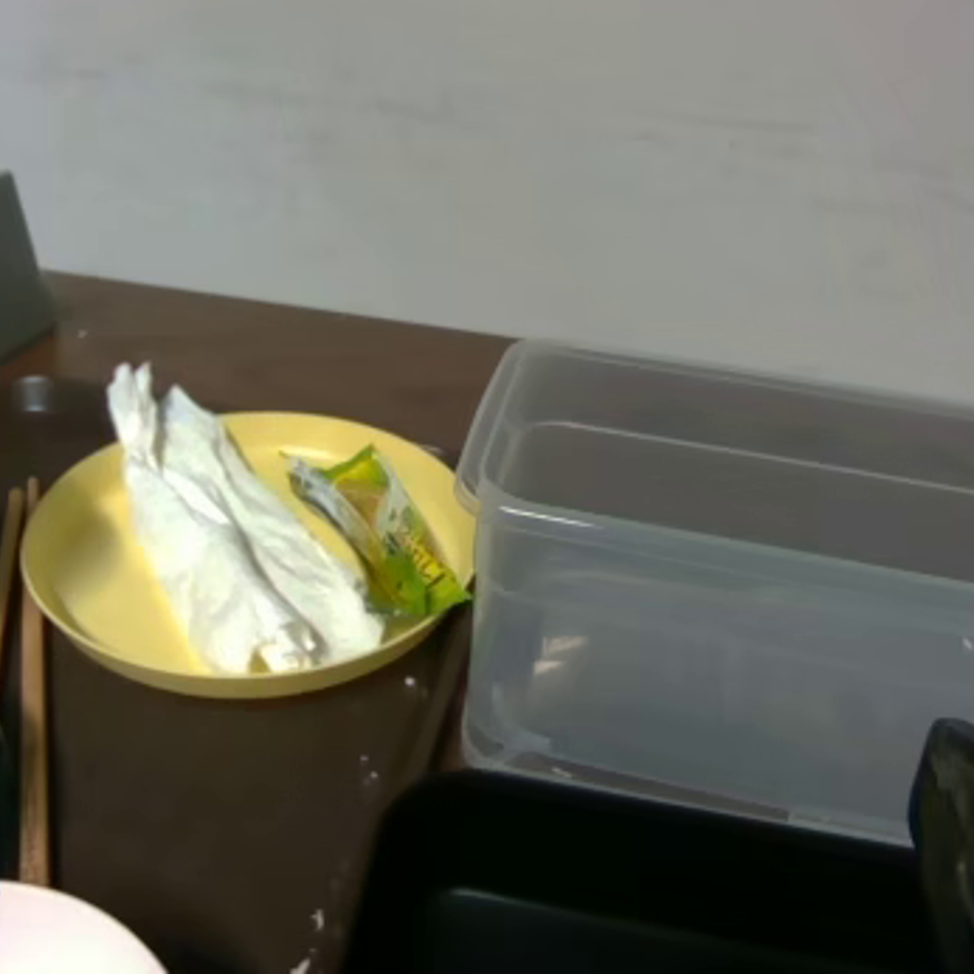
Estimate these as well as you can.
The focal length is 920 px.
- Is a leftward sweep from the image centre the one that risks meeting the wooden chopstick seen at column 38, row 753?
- yes
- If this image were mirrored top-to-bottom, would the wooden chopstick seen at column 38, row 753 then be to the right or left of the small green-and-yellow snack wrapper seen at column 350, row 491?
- left
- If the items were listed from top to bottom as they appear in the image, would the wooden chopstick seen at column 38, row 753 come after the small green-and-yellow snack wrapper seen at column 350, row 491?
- yes
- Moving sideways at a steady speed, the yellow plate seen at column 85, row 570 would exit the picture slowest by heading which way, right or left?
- right
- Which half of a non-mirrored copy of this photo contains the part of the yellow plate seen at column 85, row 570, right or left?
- left
